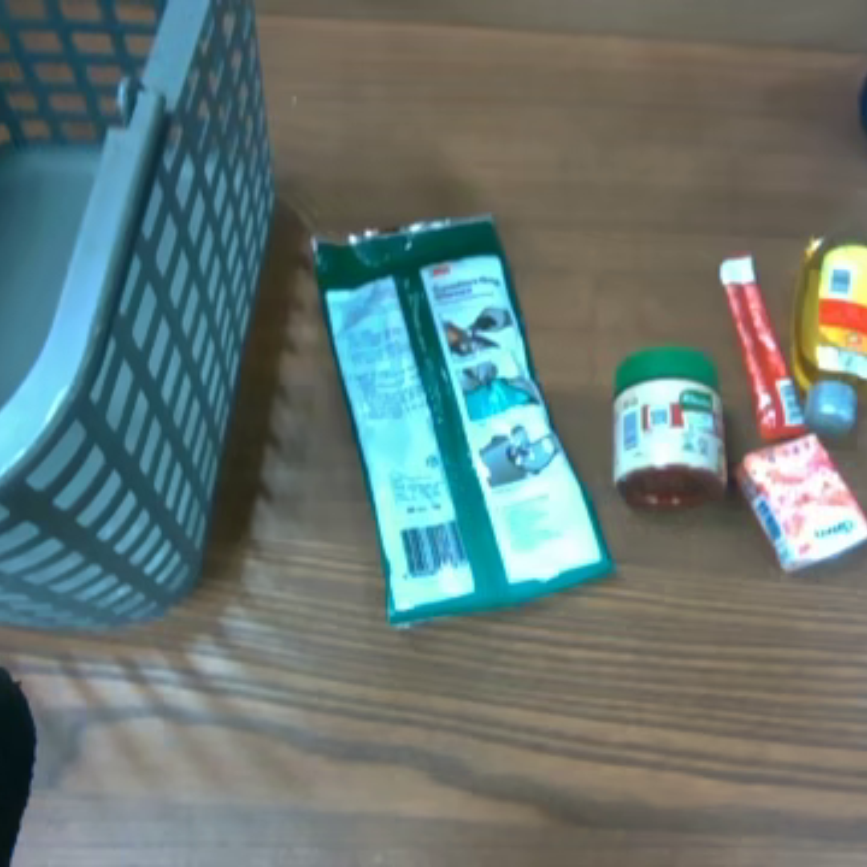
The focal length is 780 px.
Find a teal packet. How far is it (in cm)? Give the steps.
Pixel: (485, 514)
Opposite edges: (355, 435), (541, 396)
Span in pixels = sqrt((541 - 355)^2 + (435 - 396)^2) = 190 px
Actual span: about 12.4 cm
Distance = focal length * actual span / span in pixels = 780 * 12.4 / 190 = 50.9 cm
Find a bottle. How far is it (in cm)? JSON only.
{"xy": [844, 278], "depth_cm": 53.9}
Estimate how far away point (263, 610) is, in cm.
47.1
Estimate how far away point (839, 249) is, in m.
0.553
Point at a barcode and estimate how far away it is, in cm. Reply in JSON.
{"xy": [432, 543], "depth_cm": 47.5}
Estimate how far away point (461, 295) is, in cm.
55.6
